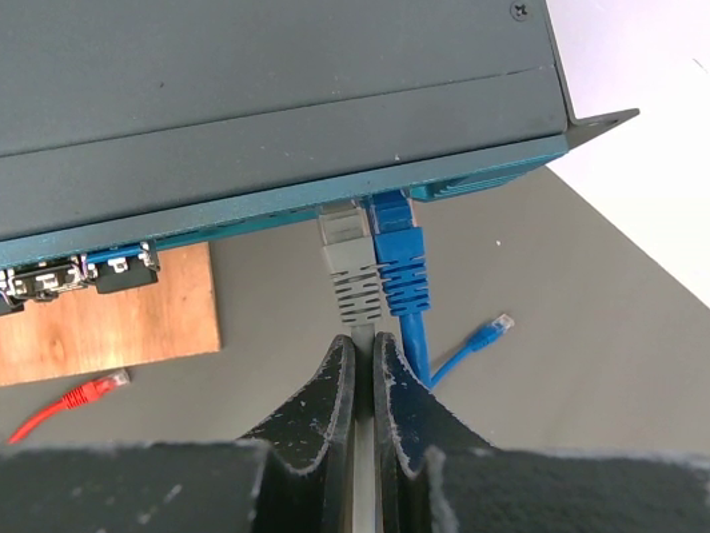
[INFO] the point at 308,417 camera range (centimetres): 9.4
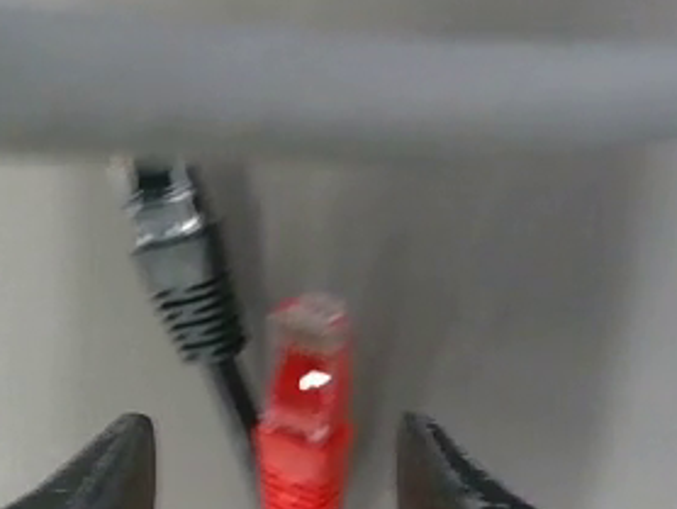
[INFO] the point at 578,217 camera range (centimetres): 15.3
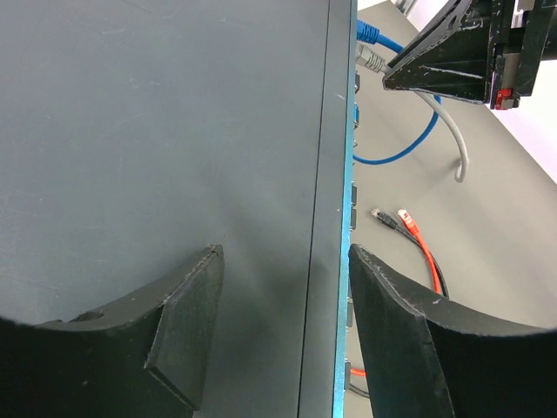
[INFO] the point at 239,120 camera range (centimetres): 18.0
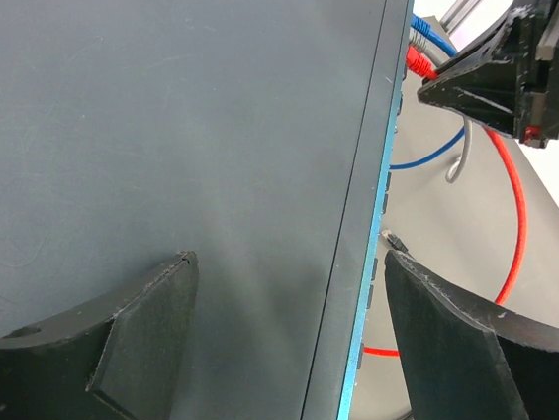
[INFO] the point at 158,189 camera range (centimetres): 15.8
